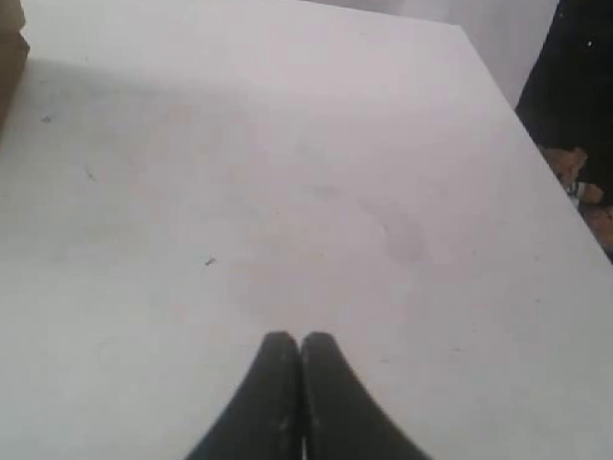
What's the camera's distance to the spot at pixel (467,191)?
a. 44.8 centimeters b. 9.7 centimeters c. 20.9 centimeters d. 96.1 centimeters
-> a.
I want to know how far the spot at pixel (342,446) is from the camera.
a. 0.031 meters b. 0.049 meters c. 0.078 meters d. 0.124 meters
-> c.
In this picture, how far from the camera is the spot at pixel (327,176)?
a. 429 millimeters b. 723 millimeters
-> a.
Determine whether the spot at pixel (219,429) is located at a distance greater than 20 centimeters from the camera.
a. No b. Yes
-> a.
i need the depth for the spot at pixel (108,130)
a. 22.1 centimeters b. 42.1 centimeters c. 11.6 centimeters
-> b.
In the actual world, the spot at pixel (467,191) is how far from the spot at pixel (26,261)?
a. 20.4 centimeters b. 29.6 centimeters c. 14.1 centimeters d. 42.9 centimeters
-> b.
